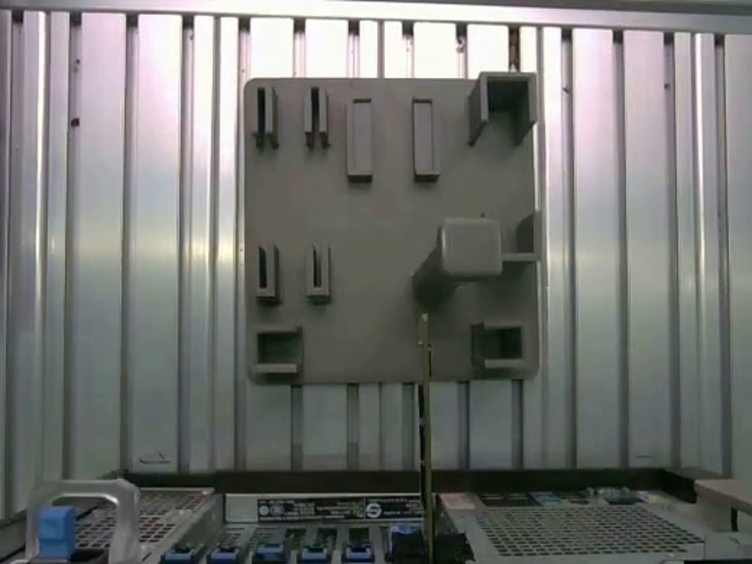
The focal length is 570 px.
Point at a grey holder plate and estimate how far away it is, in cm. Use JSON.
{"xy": [360, 165], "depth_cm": 39.6}
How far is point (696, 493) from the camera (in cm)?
36.0
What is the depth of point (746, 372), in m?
0.425
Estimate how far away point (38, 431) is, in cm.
39.6
